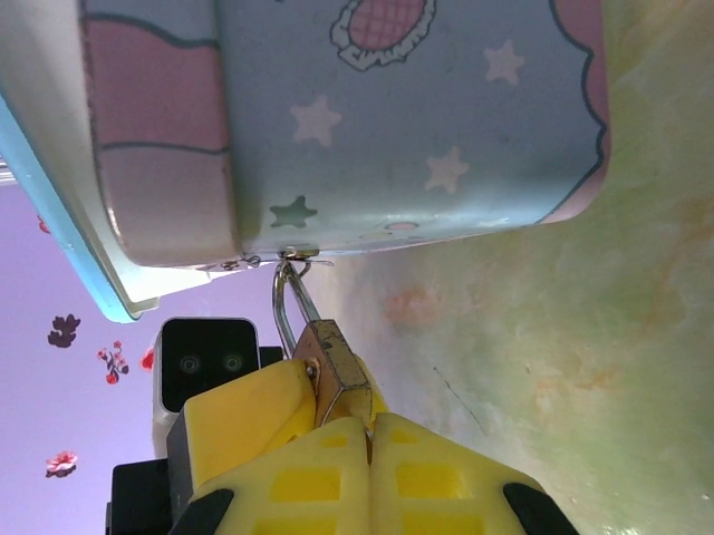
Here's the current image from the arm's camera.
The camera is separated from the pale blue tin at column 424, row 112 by 6.5 cm.
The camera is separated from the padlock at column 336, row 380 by 9.4 cm.
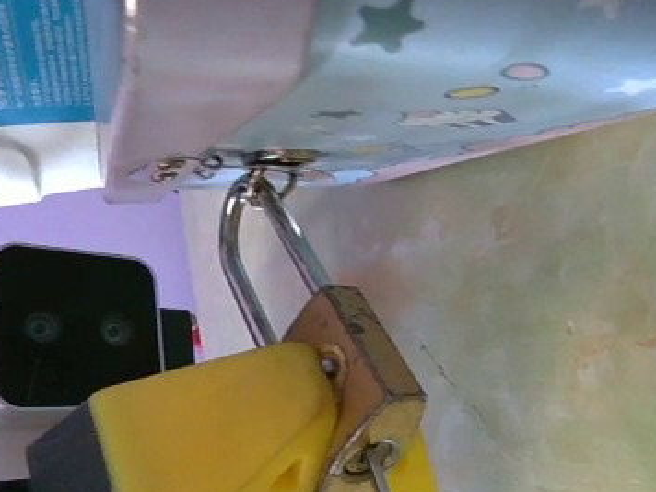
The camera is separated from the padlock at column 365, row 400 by 10.4 cm.
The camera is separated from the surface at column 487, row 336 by 16.8 cm.
